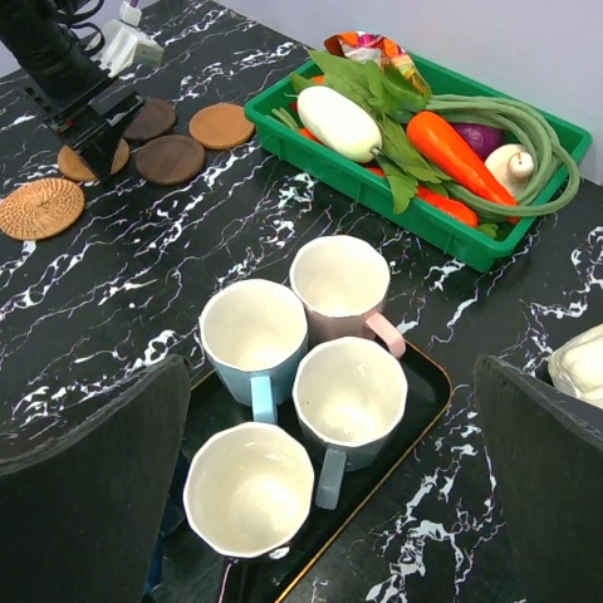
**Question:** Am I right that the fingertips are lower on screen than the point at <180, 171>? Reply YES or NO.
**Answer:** YES.

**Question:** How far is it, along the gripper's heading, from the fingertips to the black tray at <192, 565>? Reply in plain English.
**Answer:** Still 12 mm.

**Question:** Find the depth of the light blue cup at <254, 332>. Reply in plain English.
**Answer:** 404 mm, roughly.

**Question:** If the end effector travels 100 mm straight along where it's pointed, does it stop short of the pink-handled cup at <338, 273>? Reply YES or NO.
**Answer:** YES

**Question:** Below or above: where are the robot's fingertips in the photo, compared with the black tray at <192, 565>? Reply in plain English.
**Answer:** The robot's fingertips appear above the black tray at <192, 565> in the photo.

